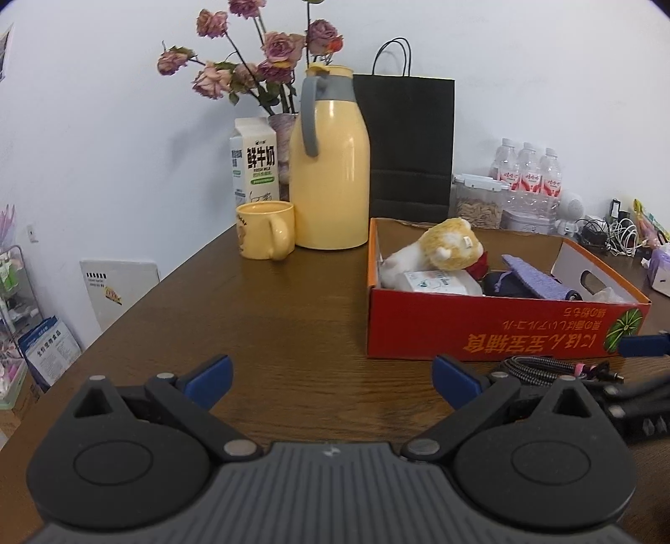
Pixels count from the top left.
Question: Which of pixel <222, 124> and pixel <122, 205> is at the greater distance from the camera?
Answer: pixel <122, 205>

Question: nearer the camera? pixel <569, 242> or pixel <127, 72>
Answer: pixel <569, 242>

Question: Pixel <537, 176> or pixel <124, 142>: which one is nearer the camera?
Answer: pixel <537, 176>

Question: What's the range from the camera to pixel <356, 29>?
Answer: 55.6 centimeters

